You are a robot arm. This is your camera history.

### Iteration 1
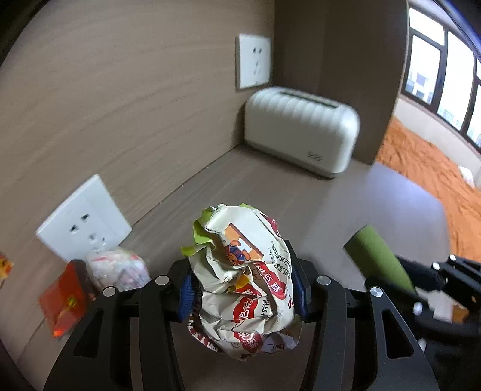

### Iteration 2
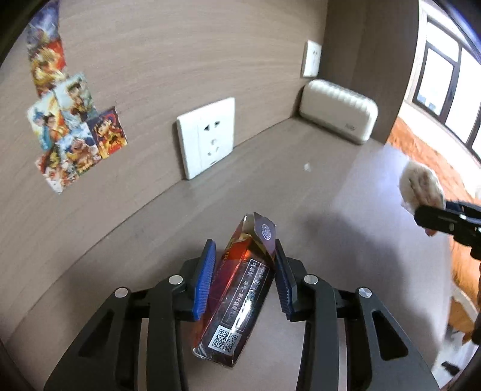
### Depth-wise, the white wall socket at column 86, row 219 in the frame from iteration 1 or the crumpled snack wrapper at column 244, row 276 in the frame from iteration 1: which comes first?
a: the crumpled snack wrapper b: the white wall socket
a: the crumpled snack wrapper

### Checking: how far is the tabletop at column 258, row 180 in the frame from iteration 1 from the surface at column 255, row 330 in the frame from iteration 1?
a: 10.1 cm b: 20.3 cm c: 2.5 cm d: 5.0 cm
b: 20.3 cm

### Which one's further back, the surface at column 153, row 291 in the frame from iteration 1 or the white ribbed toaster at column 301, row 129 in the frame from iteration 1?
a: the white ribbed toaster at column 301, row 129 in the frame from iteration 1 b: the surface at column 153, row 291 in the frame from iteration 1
a: the white ribbed toaster at column 301, row 129 in the frame from iteration 1

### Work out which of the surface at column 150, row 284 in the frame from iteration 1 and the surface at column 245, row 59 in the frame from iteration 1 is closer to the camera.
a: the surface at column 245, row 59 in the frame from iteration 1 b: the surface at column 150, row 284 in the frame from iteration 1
b: the surface at column 150, row 284 in the frame from iteration 1

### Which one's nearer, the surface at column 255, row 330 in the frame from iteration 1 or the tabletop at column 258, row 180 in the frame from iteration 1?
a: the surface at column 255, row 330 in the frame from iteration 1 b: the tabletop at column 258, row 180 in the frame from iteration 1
a: the surface at column 255, row 330 in the frame from iteration 1

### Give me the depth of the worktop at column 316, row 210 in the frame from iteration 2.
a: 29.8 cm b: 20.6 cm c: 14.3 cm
b: 20.6 cm

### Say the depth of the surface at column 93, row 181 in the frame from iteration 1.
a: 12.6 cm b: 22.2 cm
a: 12.6 cm

